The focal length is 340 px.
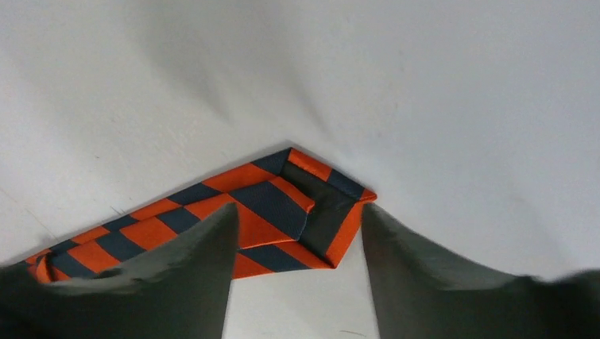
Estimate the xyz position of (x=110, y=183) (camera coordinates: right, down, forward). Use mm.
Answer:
(-124, 9, 222)

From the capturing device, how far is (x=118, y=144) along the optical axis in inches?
8.28

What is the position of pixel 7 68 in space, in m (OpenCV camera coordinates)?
(-0.189, -0.065, 0.218)

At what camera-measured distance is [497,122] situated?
14.5 cm

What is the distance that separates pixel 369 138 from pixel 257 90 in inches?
2.40

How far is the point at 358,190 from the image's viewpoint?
0.169m

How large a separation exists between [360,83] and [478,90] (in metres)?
0.050

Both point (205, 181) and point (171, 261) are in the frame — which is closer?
point (171, 261)

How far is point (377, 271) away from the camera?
0.118 m

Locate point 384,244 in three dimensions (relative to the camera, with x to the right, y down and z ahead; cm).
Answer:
(2.6, 2.3, 10.6)

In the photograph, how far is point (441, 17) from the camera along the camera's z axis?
5.47 inches

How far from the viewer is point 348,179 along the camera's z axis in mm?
171

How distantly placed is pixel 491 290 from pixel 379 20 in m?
0.128

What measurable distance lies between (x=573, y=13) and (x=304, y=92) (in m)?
0.109

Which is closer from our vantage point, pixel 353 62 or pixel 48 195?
pixel 353 62

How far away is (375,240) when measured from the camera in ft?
0.390

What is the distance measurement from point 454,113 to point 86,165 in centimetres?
22.3

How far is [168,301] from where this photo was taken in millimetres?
73

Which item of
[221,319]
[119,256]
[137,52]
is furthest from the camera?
[119,256]

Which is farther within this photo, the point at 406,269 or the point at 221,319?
the point at 221,319

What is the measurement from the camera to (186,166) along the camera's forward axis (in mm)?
200

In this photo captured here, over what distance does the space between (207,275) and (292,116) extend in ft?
0.308

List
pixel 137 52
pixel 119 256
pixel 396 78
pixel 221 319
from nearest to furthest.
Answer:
pixel 221 319, pixel 396 78, pixel 137 52, pixel 119 256
